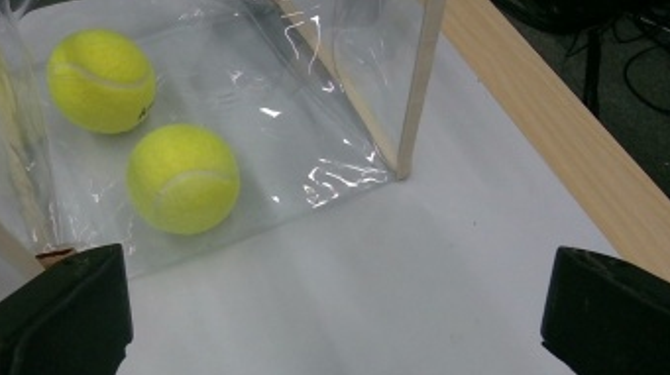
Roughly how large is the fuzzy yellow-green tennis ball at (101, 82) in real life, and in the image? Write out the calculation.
Actual span: about 6.4 cm
Opposite edges: (101, 30), (101, 132)
Span in pixels = 132 - 30 = 102 px
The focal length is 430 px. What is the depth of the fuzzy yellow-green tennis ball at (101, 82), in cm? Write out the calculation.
Distance = focal length * actual span / span in pixels = 430 * 6.4 / 102 = 27.0 cm
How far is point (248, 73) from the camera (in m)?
0.346
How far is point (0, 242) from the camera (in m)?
0.184
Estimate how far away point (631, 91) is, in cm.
128.3
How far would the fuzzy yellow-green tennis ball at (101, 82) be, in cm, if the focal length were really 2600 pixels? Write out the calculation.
Distance = focal length * actual span / span in pixels = 2600 * 6.4 / 102 = 163.1 cm
